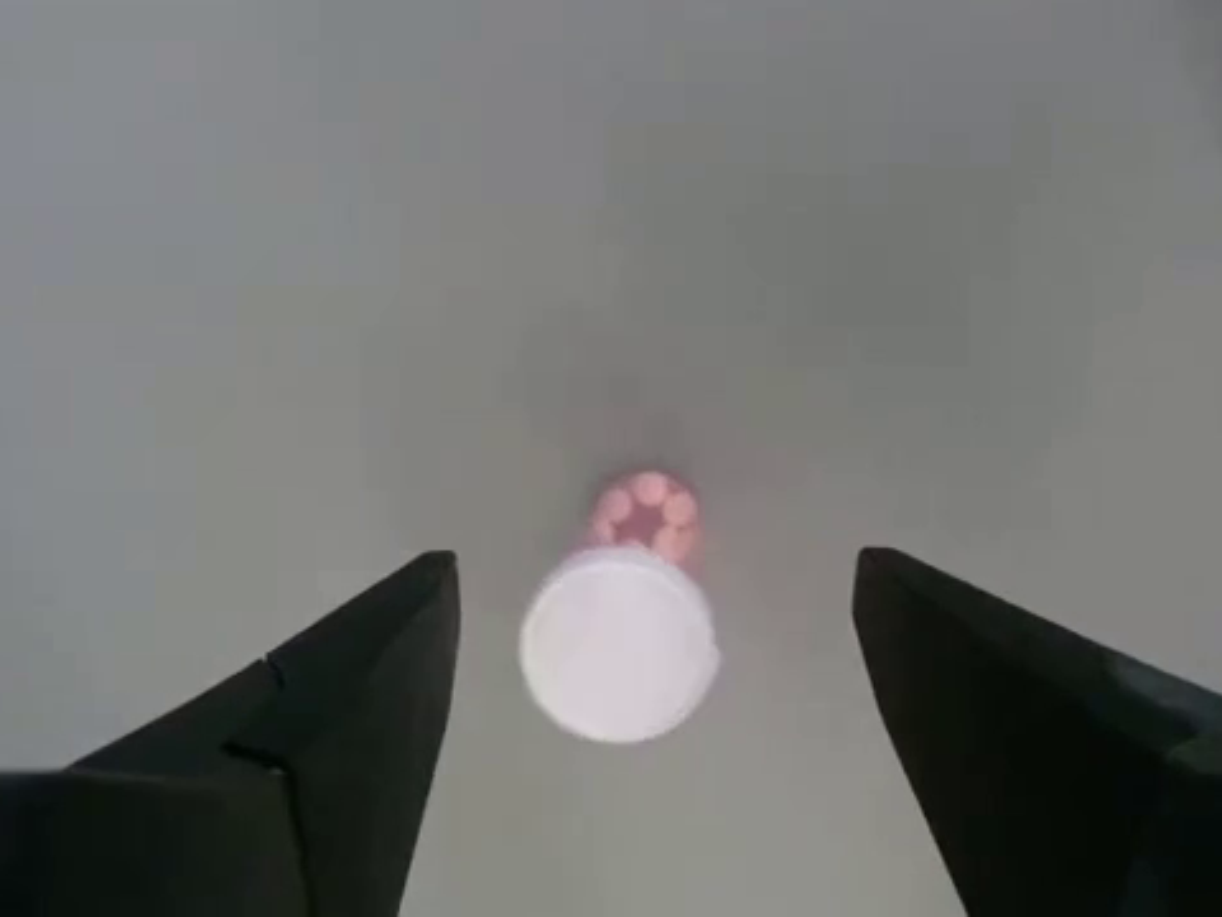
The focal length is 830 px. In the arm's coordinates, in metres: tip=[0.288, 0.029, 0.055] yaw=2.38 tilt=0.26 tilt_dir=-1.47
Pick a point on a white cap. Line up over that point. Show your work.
White cap: at (617, 640)
Spot straight below the gripper: (683, 599)
Gap right in the image ~ -0.009 m
Gap up in the image ~ -0.005 m
Image right, in the arm's axes = (cos(yaw), sin(yaw)) = (cos(2.38), sin(2.38)) = (-0.724, 0.690)
Image up, in the arm's axes = (-sin(yaw), cos(yaw)) = (-0.690, -0.724)
Move = gap right * image right + gap up * image up = -0.009 * (-0.724, 0.690) + (-0.005) * (-0.690, -0.724) = (0.010, -0.003) m
Target = tip + move = (0.288, 0.029) + (0.010, -0.003) = (0.298, 0.026) m
Length of the move = sqrt(0.010**2 + (-0.003)**2) = 0.010 m
Lined up before moving (within 0.02 m)? 0.010 < 0.02, so yes
